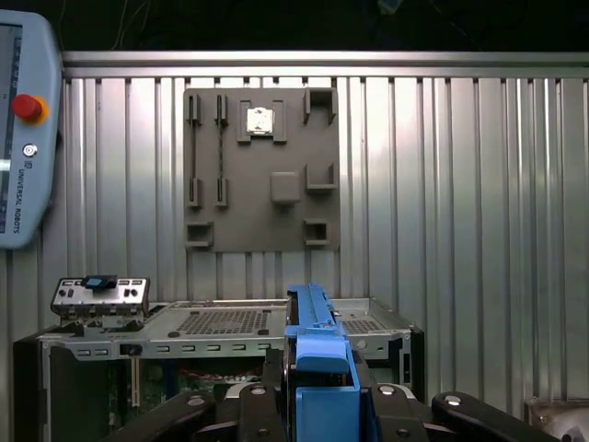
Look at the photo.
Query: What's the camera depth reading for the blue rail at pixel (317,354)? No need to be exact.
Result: 121 mm
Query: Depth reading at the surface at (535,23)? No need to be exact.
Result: 1368 mm
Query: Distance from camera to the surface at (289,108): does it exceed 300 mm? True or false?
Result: true
